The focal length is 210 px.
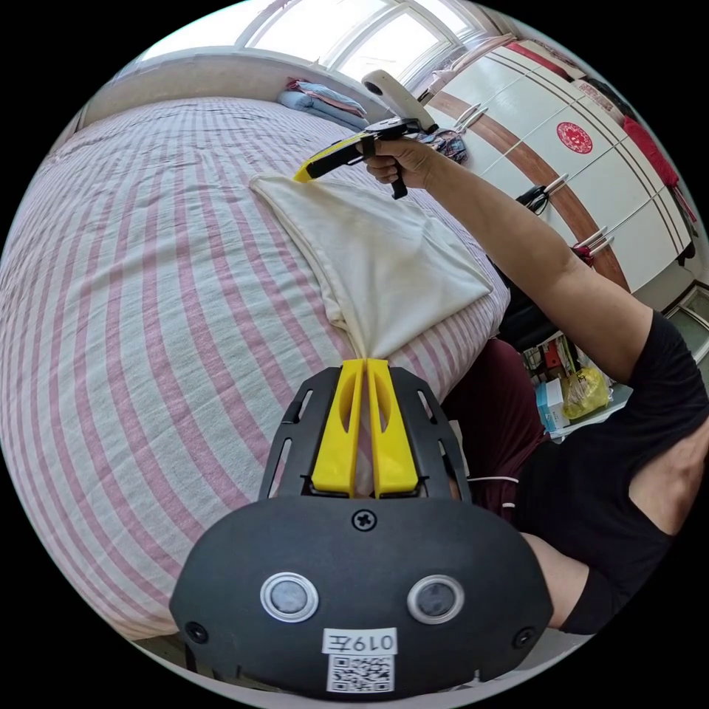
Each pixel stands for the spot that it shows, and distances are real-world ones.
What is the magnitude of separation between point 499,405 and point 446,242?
0.597 meters

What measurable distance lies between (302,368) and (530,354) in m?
2.944

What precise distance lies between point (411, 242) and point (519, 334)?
210.1cm

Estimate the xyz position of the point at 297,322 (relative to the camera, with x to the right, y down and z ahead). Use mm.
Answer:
(-70, -44, 234)

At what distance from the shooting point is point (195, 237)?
204mm

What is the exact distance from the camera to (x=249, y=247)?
245mm

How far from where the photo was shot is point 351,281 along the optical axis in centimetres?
29.7

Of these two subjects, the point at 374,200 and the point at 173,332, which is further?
the point at 374,200

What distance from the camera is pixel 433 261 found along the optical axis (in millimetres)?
484

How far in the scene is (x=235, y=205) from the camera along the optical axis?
26.0 centimetres

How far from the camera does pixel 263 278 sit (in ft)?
0.775

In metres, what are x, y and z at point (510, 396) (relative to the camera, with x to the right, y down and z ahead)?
(0.524, 0.123, 0.589)

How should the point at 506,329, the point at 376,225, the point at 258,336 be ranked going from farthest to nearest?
the point at 506,329
the point at 376,225
the point at 258,336

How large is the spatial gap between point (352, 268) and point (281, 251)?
0.367ft

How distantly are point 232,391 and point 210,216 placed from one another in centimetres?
28.2

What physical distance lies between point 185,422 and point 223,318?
111 mm

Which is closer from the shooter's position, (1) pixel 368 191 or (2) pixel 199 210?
(2) pixel 199 210

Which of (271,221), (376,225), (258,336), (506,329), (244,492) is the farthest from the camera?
(506,329)

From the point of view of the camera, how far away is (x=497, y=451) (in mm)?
546

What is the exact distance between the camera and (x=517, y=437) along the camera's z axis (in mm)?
539

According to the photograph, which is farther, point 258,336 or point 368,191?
point 368,191

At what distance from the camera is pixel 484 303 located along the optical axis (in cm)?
58.6

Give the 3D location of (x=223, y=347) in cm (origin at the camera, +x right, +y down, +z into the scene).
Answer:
(-13.1, -1.2, 17.9)
